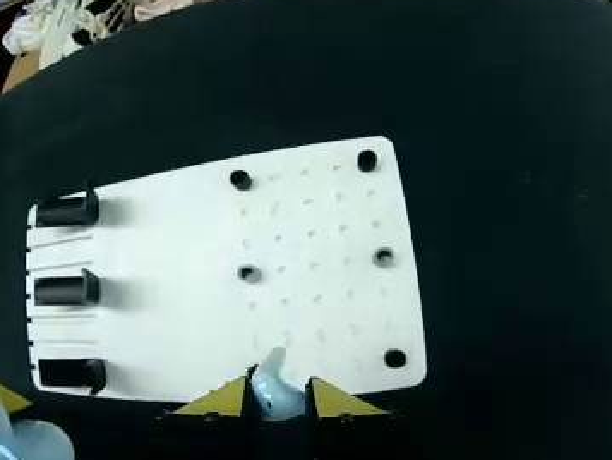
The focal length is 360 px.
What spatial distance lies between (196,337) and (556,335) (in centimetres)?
24.3

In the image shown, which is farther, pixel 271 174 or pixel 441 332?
pixel 271 174

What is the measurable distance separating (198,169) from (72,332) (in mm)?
156

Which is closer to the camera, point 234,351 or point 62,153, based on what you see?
point 234,351

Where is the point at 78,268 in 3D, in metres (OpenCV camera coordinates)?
(-0.171, 0.028, 0.232)

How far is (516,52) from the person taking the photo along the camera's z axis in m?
0.244

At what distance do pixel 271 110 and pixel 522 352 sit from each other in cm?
24.1

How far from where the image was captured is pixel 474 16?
0.839ft

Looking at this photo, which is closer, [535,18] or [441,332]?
[441,332]

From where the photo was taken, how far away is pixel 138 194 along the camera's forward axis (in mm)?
239

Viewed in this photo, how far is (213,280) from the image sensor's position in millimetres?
221

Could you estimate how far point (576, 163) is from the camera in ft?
0.721

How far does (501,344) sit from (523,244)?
6.7 cm

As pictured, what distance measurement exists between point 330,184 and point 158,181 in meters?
0.120

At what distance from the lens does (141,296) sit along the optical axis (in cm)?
22.3

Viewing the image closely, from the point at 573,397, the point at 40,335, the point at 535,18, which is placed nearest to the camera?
the point at 573,397

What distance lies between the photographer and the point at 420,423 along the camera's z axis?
0.196 metres

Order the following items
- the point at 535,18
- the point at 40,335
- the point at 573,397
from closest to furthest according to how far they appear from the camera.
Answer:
the point at 573,397, the point at 40,335, the point at 535,18

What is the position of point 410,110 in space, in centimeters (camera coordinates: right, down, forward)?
(7.5, -8.5, 24.0)

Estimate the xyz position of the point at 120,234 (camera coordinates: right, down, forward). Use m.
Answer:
(-0.131, 0.002, 0.234)

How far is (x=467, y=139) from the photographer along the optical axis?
0.232 metres

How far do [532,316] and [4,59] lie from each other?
6.404 ft

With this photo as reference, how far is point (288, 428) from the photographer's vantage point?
204 millimetres
